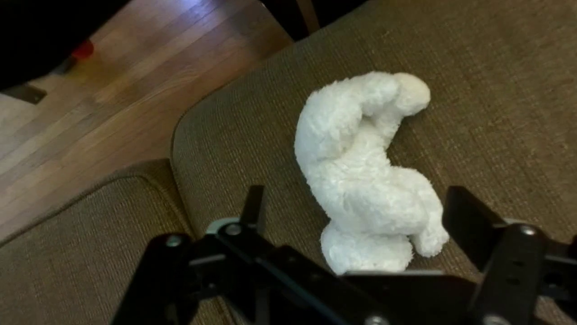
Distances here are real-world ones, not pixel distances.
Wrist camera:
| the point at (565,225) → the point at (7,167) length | 141 centimeters |
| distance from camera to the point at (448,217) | 15 centimeters |
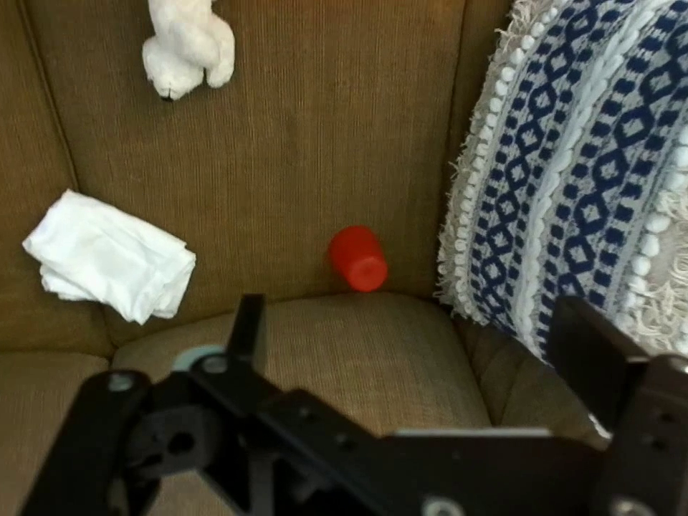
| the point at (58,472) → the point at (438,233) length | 77 centimeters |
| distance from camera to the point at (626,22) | 54 centimeters |
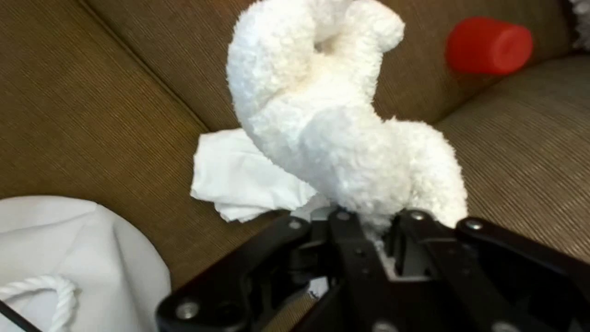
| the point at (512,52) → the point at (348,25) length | 35 centimeters |
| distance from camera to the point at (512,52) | 40 centimeters |
